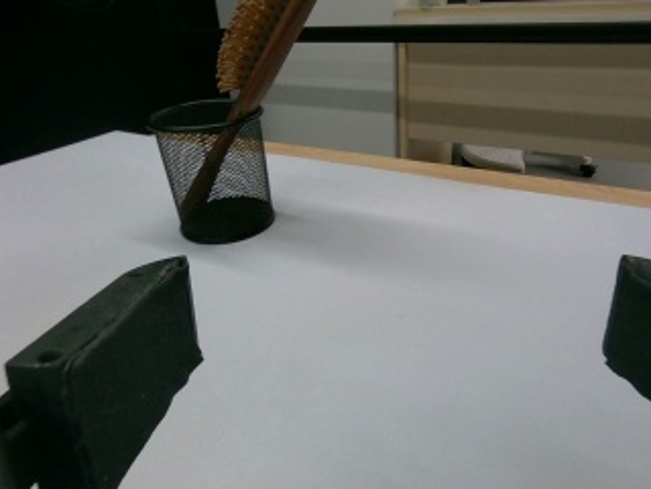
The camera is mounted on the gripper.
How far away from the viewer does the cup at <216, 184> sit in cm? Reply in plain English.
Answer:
Depth: 34.7 cm.
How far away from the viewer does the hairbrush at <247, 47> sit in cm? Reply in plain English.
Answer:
Depth: 31.5 cm.
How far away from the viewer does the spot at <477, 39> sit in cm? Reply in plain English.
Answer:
Depth: 102.0 cm.
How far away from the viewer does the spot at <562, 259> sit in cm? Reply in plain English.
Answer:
Depth: 30.4 cm.
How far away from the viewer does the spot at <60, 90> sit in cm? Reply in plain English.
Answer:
Depth: 143.8 cm.
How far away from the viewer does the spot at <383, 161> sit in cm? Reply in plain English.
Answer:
Depth: 57.2 cm.
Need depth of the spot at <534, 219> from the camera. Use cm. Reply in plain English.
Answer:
Roughly 36.2 cm from the viewpoint.
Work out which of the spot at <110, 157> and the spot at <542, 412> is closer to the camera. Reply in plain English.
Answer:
The nearer one is the spot at <542, 412>.
